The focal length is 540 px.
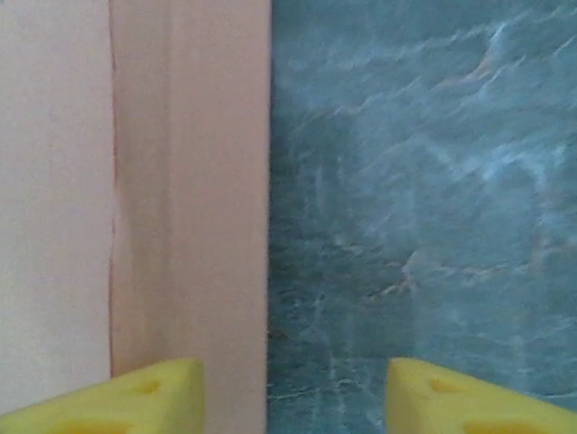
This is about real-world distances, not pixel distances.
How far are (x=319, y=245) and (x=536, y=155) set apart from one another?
0.056m

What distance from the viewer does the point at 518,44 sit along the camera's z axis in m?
0.125

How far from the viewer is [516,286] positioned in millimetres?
131

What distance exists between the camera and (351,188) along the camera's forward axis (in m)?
0.129

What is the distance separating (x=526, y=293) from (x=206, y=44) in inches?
3.77

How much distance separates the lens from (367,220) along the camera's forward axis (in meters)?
0.130

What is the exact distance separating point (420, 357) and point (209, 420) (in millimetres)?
52

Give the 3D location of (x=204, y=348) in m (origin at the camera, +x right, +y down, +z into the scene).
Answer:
(-0.019, 0.029, 0.123)

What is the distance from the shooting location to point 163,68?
0.388 ft

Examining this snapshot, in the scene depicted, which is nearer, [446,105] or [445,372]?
[445,372]

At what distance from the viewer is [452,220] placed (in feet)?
0.424

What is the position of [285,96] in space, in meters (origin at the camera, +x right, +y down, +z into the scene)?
(-0.001, -0.029, 0.127)

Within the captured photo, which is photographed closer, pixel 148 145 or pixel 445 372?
pixel 445 372

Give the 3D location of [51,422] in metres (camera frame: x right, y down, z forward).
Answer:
(-0.031, 0.027, 0.072)

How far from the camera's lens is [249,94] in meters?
0.121

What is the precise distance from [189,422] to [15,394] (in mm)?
70

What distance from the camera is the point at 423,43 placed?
0.125 meters

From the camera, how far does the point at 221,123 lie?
0.394ft

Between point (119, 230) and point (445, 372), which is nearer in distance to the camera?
point (445, 372)

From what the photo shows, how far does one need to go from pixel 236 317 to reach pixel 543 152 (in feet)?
0.269

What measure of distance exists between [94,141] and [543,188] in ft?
0.353
